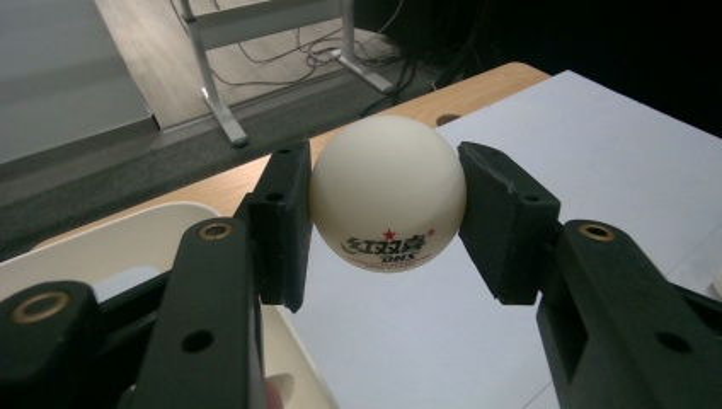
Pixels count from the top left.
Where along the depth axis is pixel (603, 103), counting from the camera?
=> 1.8 ft
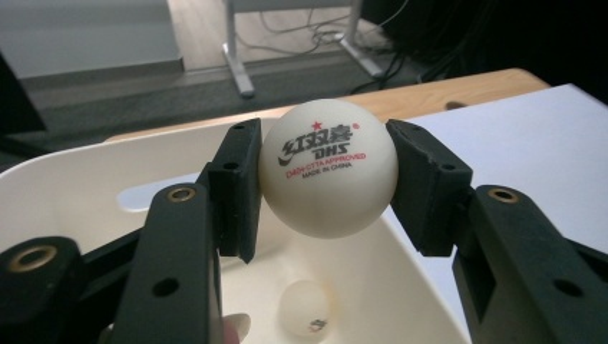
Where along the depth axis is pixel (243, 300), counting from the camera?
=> 0.8 ft
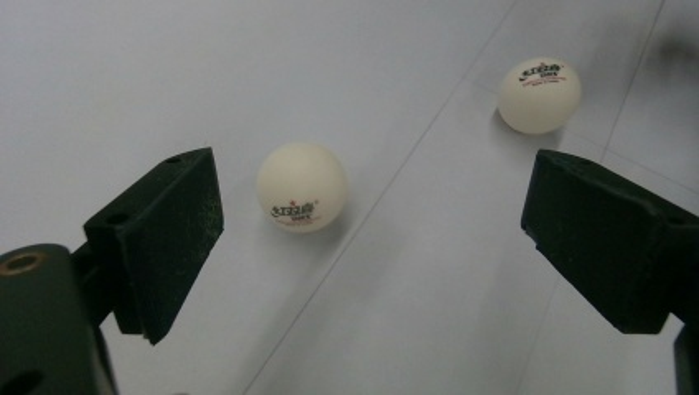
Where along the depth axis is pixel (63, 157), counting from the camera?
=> 0.6 ft
